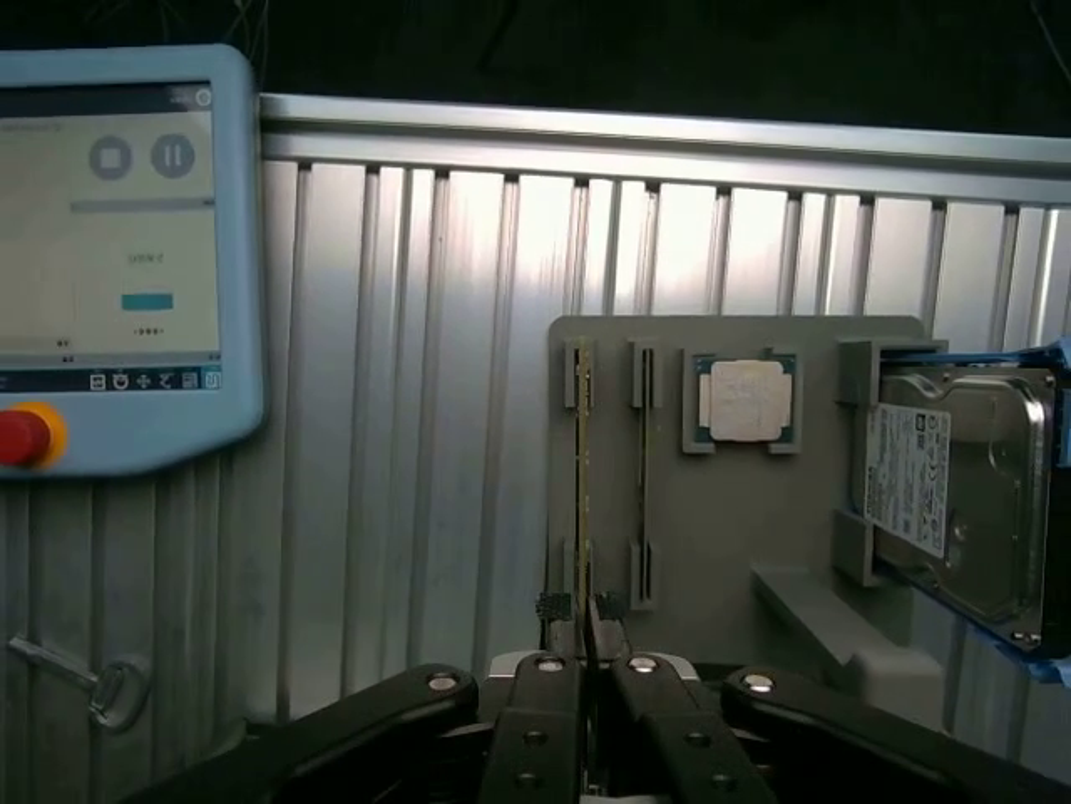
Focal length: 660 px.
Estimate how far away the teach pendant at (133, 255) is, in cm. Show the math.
True span ≈ 22.6 cm
Opposite edges: (133, 49), (133, 473)
Span in pixels = 473 - 49 = 424 px
Distance from the camera = focal length * true span / span in pixels = 660 * 22.6 / 424 = 35.2 cm
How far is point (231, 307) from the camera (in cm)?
35.3
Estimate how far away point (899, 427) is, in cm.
31.0
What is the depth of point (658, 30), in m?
1.14
